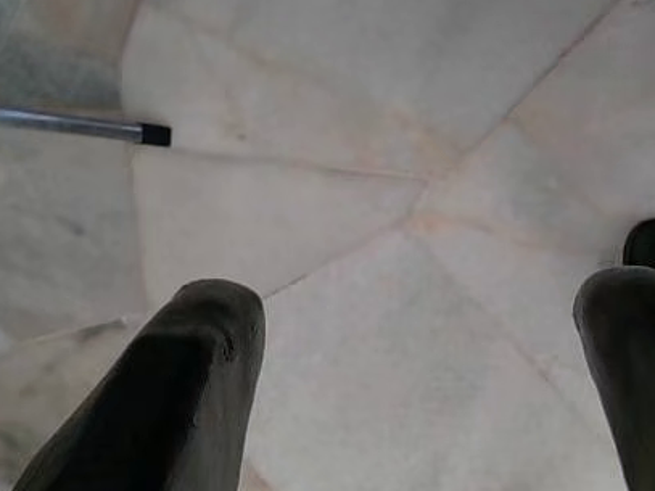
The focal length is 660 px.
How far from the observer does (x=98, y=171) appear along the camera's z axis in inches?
30.04

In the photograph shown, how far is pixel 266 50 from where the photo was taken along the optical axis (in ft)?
2.251

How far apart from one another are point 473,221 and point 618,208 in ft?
0.444

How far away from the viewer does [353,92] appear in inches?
26.02

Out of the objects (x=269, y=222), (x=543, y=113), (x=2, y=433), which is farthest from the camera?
(x=2, y=433)

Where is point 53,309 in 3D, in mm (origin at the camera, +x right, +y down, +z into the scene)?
(-322, 77, 803)

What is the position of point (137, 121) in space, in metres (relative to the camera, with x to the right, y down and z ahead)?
(-0.206, -0.135, 0.741)

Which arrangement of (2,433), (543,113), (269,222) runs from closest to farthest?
(543,113), (269,222), (2,433)

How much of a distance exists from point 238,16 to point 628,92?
0.393 meters

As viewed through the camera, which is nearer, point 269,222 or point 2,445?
point 269,222

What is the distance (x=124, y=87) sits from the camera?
2.438ft

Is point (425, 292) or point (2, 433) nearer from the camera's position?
point (425, 292)

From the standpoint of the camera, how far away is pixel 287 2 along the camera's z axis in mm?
675

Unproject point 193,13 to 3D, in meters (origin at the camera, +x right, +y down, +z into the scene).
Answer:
(-0.138, -0.242, 0.709)

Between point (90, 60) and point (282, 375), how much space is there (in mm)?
407

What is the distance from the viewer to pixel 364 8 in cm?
65.1

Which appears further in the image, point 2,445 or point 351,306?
point 2,445

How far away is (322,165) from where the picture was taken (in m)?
0.677

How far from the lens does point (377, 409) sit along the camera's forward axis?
0.677m

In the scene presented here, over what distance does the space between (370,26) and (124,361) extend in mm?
623

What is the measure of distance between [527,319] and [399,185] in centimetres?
18.2

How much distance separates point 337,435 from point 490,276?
0.776ft

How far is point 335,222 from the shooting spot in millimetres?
677
